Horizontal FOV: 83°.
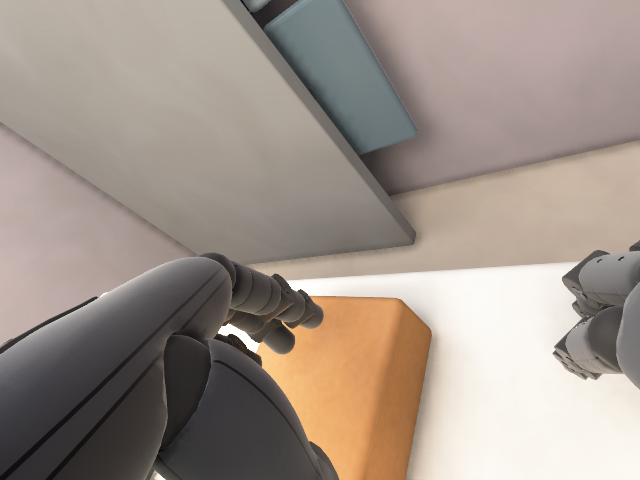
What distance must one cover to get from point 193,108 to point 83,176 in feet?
2.98

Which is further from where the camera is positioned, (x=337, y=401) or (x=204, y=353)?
(x=337, y=401)

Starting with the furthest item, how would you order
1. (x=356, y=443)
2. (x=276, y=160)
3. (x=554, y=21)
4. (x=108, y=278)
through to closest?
(x=108, y=278) → (x=276, y=160) → (x=554, y=21) → (x=356, y=443)

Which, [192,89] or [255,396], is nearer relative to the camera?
[255,396]

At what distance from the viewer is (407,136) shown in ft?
3.42

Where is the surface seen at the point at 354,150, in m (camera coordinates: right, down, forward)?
(0.110, -0.285, 1.149)

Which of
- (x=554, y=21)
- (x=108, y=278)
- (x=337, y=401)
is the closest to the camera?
(x=337, y=401)

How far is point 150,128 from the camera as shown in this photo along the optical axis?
119.0 cm

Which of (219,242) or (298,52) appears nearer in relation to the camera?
(298,52)

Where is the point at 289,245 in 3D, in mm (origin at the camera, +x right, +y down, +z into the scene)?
(-136, 24, 1605)

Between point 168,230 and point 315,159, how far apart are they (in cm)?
110.7

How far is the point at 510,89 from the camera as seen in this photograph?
102.2 cm

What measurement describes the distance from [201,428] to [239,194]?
4.407ft

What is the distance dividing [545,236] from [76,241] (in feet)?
6.01

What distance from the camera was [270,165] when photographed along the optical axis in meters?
1.17

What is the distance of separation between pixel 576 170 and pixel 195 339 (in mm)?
1317

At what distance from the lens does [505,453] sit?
0.651 feet

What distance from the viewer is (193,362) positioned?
0.08m

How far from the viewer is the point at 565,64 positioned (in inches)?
36.48

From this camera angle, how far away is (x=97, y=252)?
1671mm

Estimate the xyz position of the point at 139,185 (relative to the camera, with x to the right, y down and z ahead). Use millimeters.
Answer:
(-772, -233, 1543)

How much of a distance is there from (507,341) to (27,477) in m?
0.24

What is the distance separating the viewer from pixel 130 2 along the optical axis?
82.3 cm
